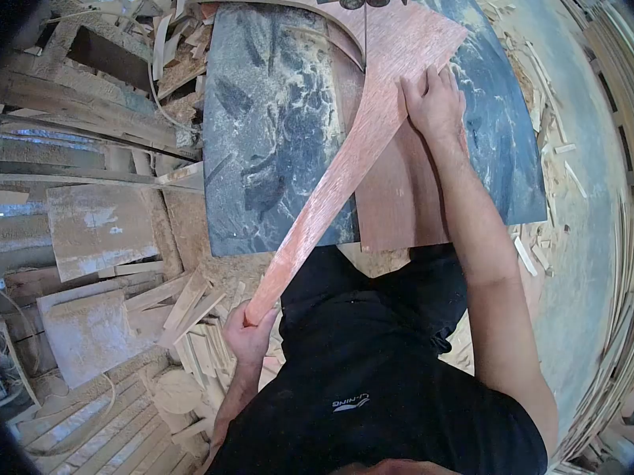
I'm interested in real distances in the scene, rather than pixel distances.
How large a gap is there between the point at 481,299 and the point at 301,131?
1.287 feet

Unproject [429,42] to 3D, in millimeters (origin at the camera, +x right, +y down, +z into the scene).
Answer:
(204, -368, 311)

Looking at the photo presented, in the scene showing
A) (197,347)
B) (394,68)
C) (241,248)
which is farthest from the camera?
(197,347)

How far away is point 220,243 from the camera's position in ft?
1.491

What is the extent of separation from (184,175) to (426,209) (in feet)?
1.919

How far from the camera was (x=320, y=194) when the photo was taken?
14.94 inches

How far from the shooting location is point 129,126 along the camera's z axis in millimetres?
524

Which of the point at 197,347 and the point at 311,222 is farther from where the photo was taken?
the point at 197,347

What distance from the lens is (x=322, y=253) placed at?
2.056 ft

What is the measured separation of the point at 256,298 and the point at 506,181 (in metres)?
0.505

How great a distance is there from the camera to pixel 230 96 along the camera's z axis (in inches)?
16.72

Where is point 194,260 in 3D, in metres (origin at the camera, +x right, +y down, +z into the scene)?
(-0.661, 0.123, 1.199)

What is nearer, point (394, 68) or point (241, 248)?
point (394, 68)

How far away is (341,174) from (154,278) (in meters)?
1.267

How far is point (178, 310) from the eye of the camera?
109.5cm

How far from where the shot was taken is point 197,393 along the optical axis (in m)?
1.224

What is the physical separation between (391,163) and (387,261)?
750 mm

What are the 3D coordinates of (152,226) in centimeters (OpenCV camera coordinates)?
(-92.0, -6.2, 113.7)

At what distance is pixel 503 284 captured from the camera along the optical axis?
9.48 inches

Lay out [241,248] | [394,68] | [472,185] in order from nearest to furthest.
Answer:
1. [472,185]
2. [394,68]
3. [241,248]

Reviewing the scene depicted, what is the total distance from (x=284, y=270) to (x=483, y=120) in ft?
1.496

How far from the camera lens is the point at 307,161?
1.350 feet
